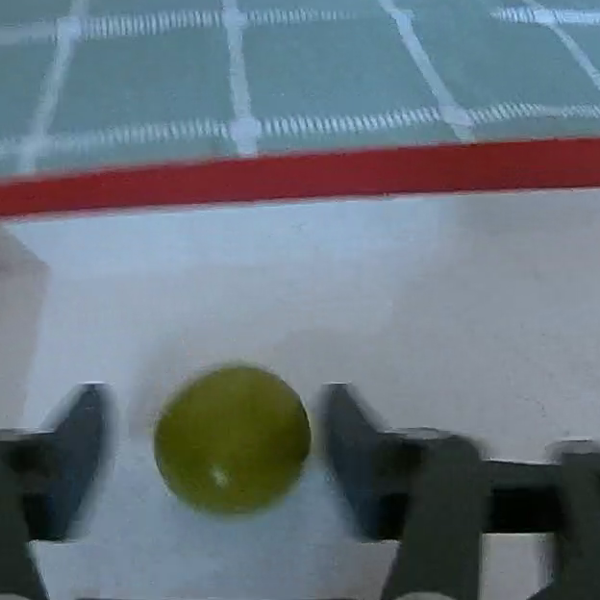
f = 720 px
In camera coordinates, the round green fruit has a depth of 5.3 inches.
The true width of the round green fruit is 1.3 inches.
